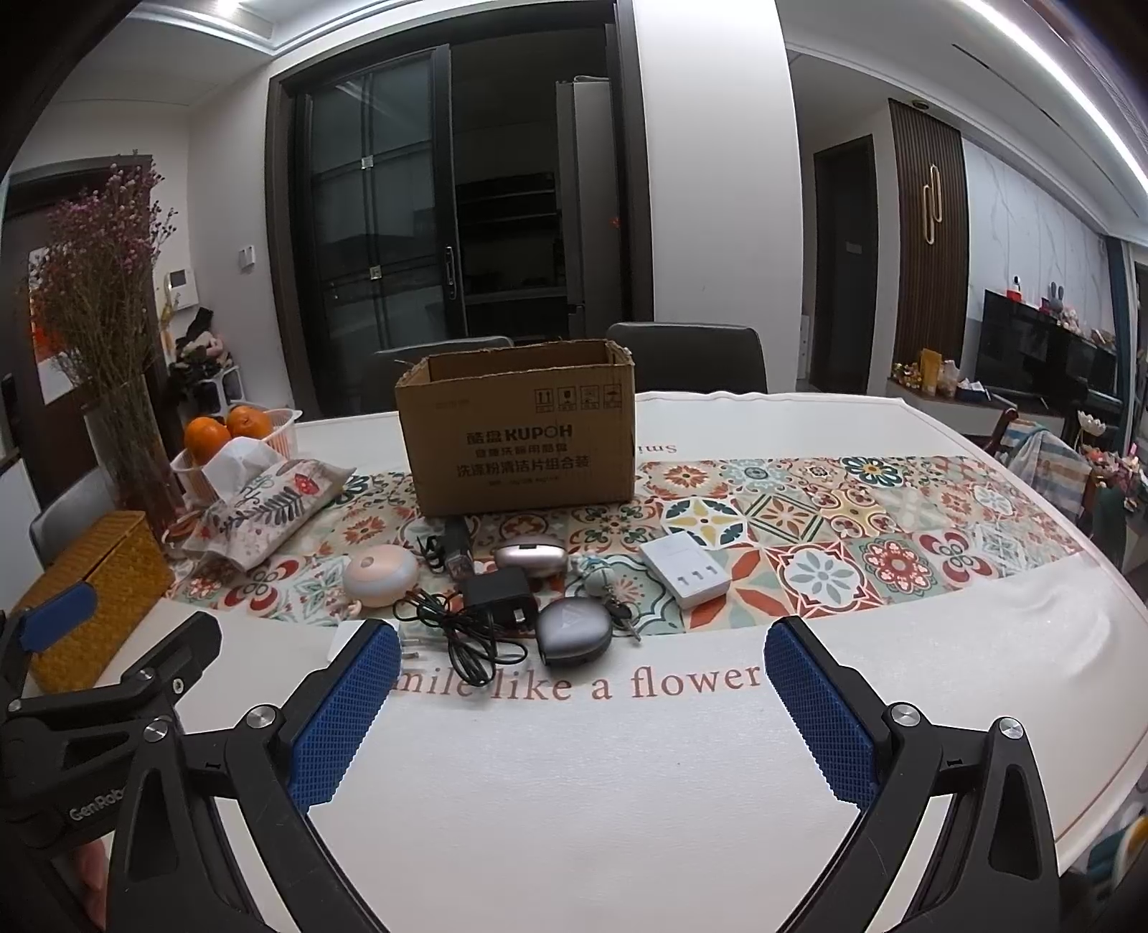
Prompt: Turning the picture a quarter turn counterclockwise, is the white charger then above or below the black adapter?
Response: above

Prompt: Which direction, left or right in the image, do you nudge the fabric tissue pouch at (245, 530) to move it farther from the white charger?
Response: left

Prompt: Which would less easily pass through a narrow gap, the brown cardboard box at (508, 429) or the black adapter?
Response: the brown cardboard box

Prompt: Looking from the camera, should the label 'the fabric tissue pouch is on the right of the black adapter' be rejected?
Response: yes

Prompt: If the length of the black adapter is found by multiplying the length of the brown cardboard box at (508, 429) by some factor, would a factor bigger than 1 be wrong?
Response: yes

